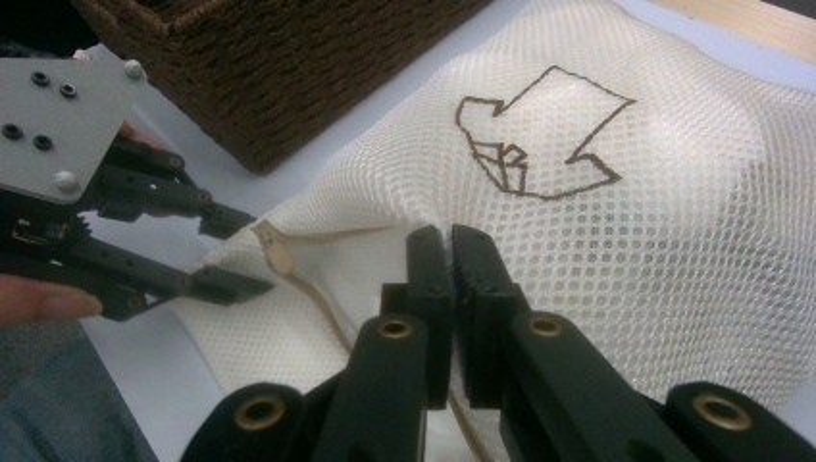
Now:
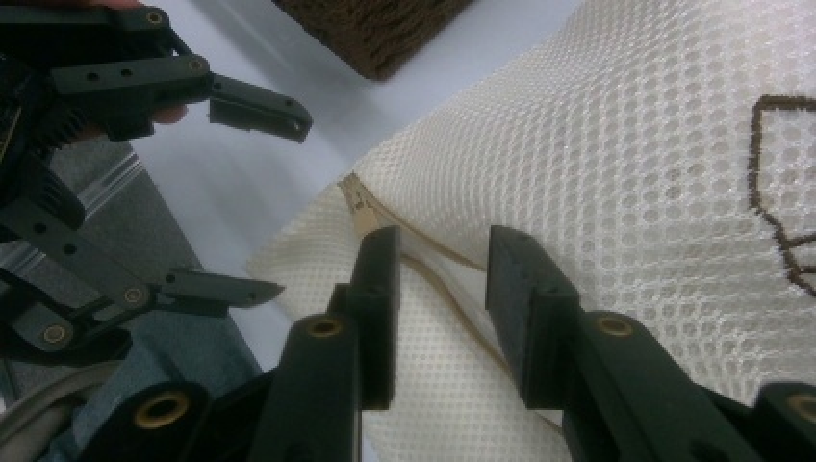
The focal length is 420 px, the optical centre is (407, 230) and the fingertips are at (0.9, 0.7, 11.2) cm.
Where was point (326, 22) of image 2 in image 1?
[218, 129]
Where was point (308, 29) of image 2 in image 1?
[206, 132]
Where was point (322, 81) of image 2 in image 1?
[214, 172]
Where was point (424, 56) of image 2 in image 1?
[298, 157]
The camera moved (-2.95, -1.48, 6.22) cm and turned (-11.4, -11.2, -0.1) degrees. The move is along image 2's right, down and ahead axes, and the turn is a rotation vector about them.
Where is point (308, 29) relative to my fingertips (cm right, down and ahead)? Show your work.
Match in image 1: (206, 132)
Lens distortion: small
With the camera's turn undone = (206, 132) rotated by (11.4, 11.2, 0.1) degrees = (290, 49)
Disparity in y = 49 − 29 = 20 px
Pixels from centre = 49 − 230 = -181 px
Depth = (focal length × move down − pixels from centre × move ahead) / disparity = (420 × (-1.48) − (-181) × 6.22) / 20 = (-621.6 − (-1125.82)) / 20 = 504.22 / 20 = 25.2 cm
Right of the camera = (x − centre x) × depth / focal length = (308 − 407) × 25.2 / 420 = -5.9 cm
Down from the camera = (y − centre y) × depth / focal length = (29 − 230) × 25.2 / 420 = -12.1 cm
From the fingertips = (right, down, depth) − fingertips = (-5.9, -12.1, 25.2) − (0.9, 0.7, 11.2) = (-6.8, -12.8, 14.0) cm
Between the fingers? no
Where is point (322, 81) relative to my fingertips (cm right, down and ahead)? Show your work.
Match in image 1: (214, 172)
Lens distortion: small
With the camera's turn undone = (214, 172) rotated by (11.4, 11.2, 0.1) degrees = (300, 90)
Disparity in x = 300 − 322 = -22 px
Pixels from centre = 300 − 407 = -107 px
Depth = (focal length × move right − pixels from centre × move ahead) / disparity = (420 × (-2.95) − (-107) × 6.22) / (-22) = (-1239 − (-665.54)) / (-22) = -573.46 / (-22) = 26.1 cm
Right of the camera = (x − centre x) × depth / focal length = (322 − 407) × 26.1 / 420 = -5.3 cm
Down from the camera = (y − centre y) × depth / focal length = (81 − 230) × 26.1 / 420 = -9.3 cm
From the fingertips = (right, down, depth) − fingertips = (-5.3, -9.3, 26.1) − (0.9, 0.7, 11.2) = (-6.2, -10.0, 14.9) cm
Between the fingers? no
